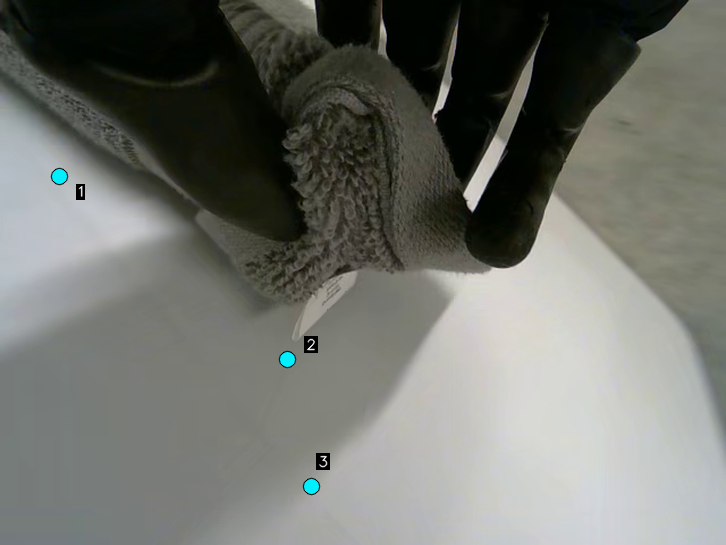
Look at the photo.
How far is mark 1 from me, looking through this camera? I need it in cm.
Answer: 13.3 cm
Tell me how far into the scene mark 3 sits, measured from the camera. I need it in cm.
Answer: 12.3 cm
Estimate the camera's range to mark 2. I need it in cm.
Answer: 14.4 cm
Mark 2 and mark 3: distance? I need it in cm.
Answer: 3.9 cm
